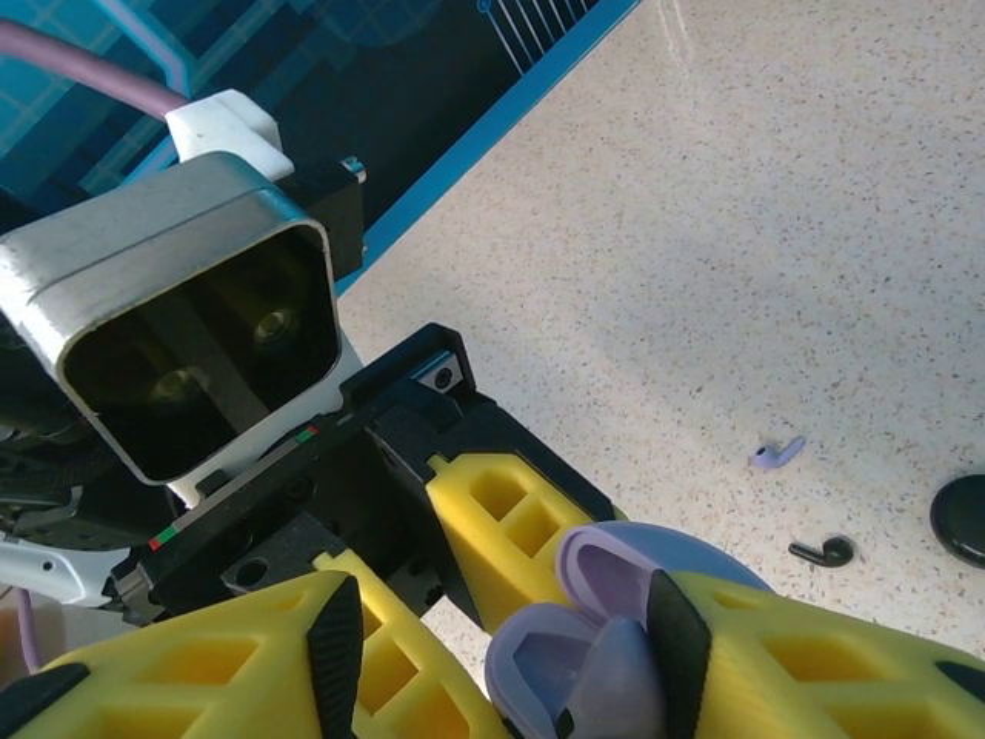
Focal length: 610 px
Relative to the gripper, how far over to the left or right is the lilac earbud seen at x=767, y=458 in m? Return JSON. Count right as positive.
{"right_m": 0.168}
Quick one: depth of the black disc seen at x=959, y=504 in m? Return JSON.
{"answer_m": 0.311}
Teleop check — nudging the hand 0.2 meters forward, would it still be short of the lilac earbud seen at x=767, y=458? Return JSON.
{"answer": true}
